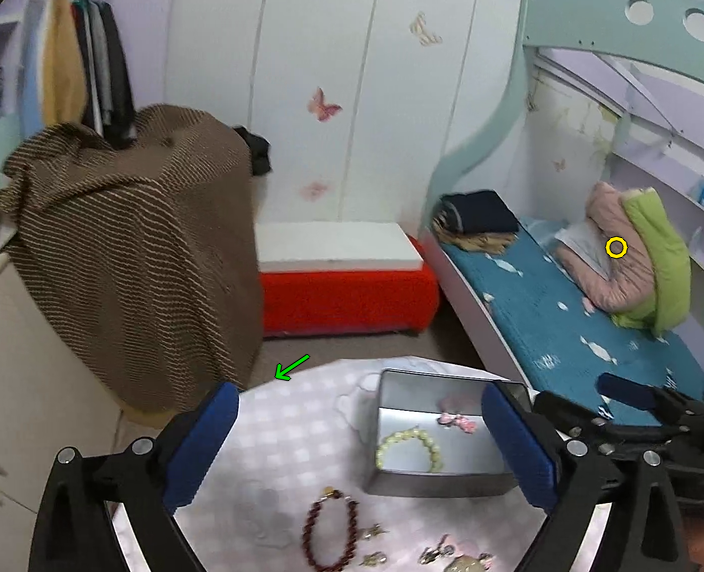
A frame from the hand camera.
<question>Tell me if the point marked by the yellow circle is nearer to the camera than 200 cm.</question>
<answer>yes</answer>
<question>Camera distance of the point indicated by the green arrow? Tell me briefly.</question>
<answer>The depth is 110.8 cm.</answer>
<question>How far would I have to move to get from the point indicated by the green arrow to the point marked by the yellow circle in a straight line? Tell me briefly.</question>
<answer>Straight line: 144.9 cm.</answer>
